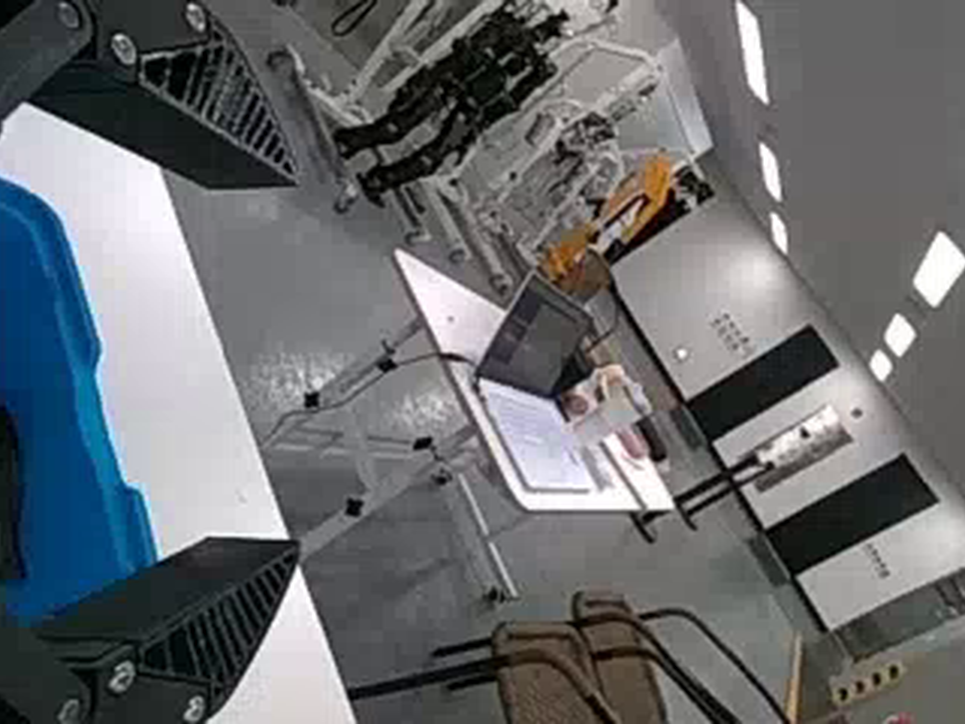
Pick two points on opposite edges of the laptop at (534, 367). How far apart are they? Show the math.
Real size: about 40.3 cm
Edge pixels: (531, 276), (539, 490)
Size in pixels = sqrt((539 - 531)^2 + (490 - 276)^2) = 214 px
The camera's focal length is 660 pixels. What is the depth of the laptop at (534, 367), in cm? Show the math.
Distance from the camera = focal length * real size / size in pixels = 660 * 40.3 / 214 = 124.3 cm
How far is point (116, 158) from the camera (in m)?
0.620
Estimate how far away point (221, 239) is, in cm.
220.3
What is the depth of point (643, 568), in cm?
408.6
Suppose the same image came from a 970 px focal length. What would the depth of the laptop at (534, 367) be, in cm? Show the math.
Distance from the camera = focal length * real size / size in pixels = 970 * 40.3 / 214 = 182.7 cm
